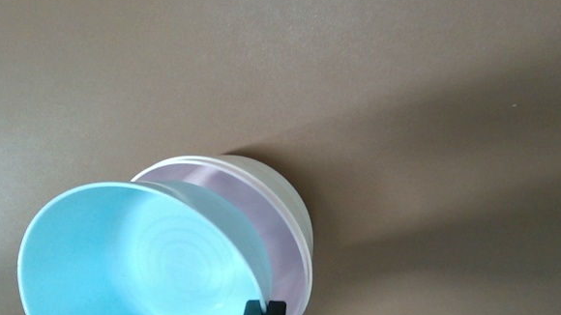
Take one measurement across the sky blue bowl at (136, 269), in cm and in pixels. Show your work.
Real span: about 10.6 cm
Edges: (22, 297), (264, 248)
Apparent span = sqrt((264 - 22)^2 + (297 - 248)^2) = 247 px
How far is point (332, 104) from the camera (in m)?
0.20
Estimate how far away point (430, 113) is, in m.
0.19
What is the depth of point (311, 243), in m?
0.21
